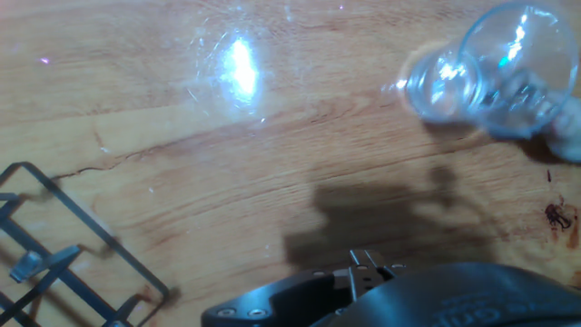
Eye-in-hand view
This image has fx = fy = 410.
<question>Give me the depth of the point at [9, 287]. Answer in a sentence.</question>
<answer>The camera is separated from the point at [9, 287] by 421 mm.</answer>
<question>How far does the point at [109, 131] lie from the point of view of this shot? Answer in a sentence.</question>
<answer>The camera's distance to the point at [109, 131] comes out to 413 mm.</answer>
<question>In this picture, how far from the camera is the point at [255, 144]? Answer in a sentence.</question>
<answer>Seen from the camera, the point at [255, 144] lies at a depth of 423 mm.</answer>
